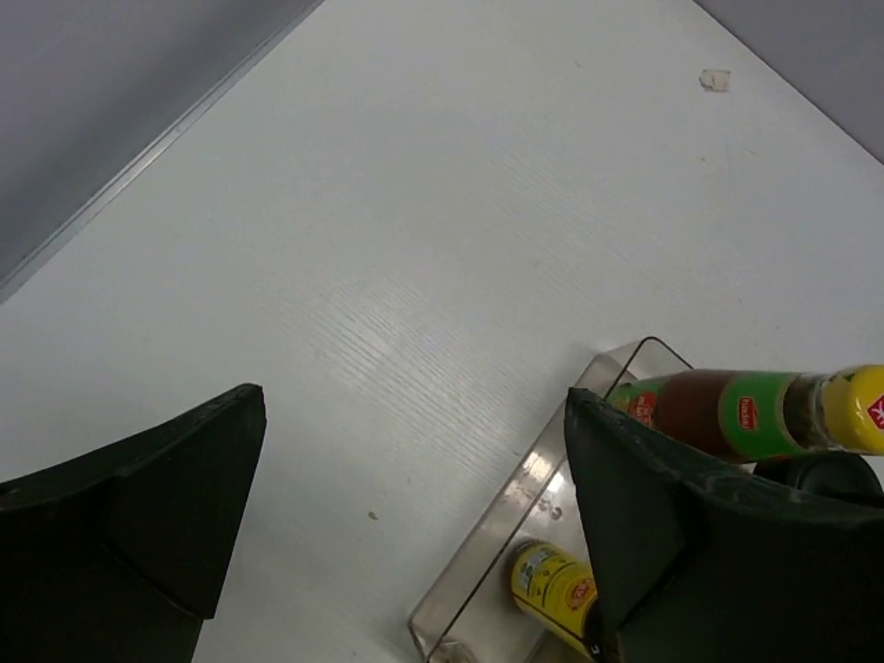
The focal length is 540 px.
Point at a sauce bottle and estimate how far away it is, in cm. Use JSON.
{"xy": [735, 415], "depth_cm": 24.3}
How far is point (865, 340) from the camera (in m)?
0.433
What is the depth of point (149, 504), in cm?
9.0
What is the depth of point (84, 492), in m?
0.076
